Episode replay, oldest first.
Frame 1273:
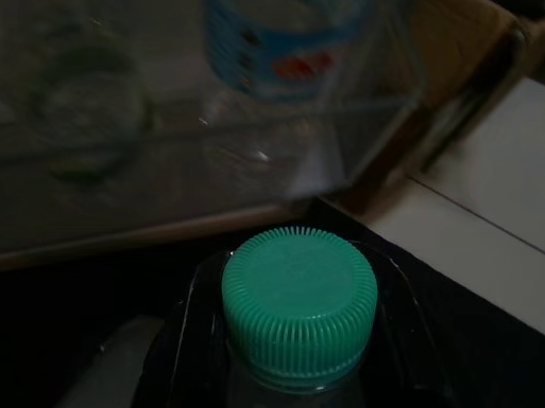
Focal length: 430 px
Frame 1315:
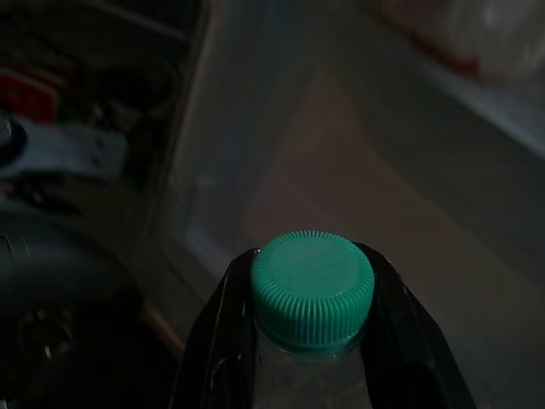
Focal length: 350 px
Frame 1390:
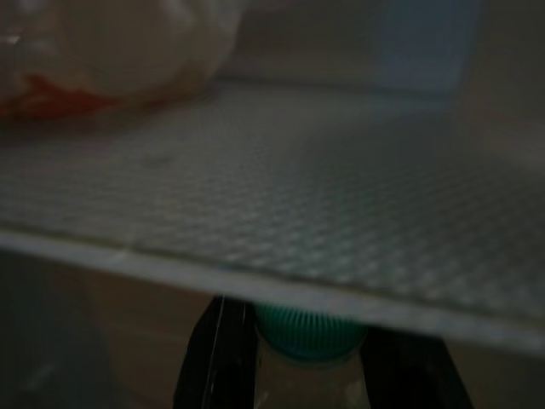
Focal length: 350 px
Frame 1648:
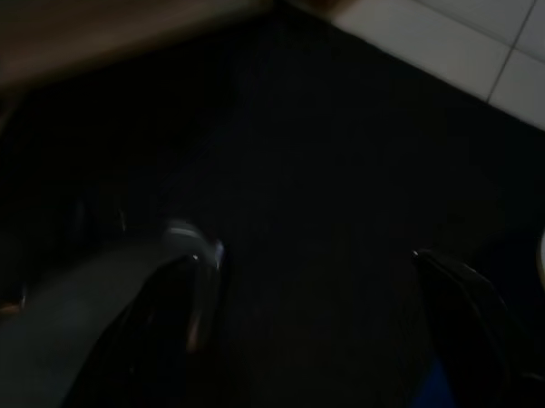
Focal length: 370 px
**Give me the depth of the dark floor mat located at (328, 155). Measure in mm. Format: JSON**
{"value_mm": 546}

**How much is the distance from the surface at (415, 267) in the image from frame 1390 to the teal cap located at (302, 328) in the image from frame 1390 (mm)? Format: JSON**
{"value_mm": 45}

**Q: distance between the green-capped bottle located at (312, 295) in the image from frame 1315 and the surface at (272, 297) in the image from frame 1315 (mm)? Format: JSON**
{"value_mm": 8}

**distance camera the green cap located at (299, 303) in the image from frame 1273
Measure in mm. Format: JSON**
{"value_mm": 69}

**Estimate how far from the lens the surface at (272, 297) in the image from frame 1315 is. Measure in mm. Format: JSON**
{"value_mm": 70}

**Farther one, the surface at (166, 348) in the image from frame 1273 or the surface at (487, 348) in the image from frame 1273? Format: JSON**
{"value": "surface at (487, 348) in the image from frame 1273"}

